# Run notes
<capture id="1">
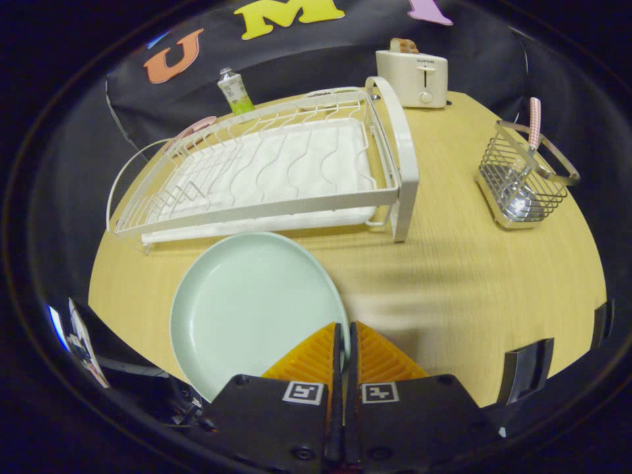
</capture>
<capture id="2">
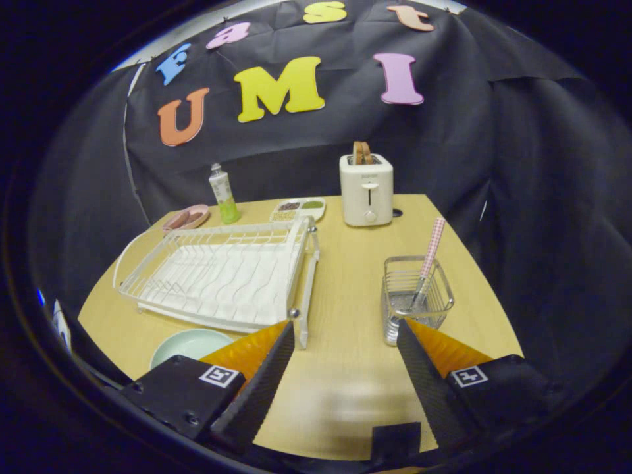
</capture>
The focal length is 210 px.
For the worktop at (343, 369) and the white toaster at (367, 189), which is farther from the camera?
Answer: white toaster
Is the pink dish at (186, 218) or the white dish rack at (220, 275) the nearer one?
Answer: white dish rack
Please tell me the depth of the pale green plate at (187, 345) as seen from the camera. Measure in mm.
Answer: 243
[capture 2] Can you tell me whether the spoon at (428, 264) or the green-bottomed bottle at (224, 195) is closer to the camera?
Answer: spoon
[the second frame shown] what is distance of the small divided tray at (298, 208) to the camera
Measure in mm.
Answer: 636
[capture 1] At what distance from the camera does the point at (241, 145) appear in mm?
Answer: 361
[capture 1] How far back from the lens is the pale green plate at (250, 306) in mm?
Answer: 177
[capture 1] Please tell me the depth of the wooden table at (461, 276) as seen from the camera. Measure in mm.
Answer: 159
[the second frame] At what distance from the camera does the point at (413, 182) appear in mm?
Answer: 747
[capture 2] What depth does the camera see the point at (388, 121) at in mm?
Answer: 627
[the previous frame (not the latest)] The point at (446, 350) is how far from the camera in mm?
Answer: 125
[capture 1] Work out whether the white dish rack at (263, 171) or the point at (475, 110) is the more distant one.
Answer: point at (475, 110)
